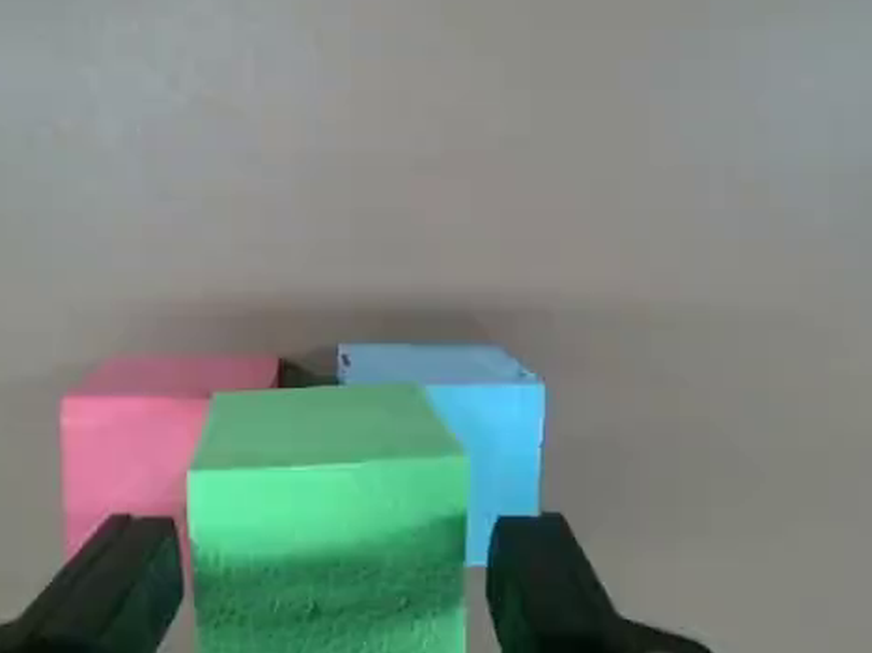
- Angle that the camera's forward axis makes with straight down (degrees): 15
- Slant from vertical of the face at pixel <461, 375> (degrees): 2
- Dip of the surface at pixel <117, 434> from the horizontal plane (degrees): 2
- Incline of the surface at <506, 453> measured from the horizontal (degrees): 2
